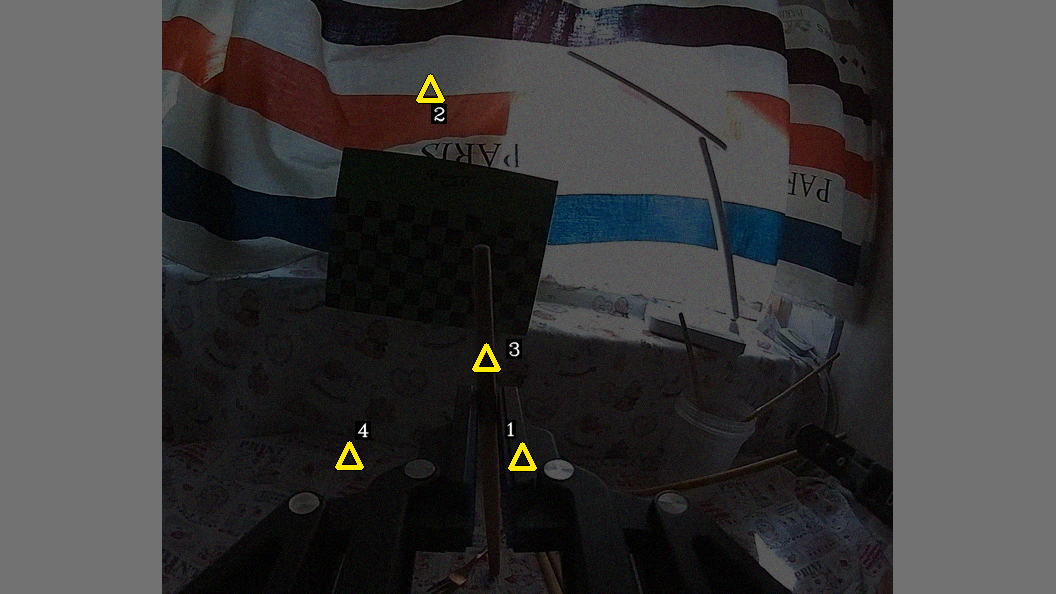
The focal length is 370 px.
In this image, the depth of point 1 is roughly 8.2 cm.
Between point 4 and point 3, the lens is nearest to point 3.
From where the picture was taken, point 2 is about 31.3 cm away.
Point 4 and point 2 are 36.4 cm apart.
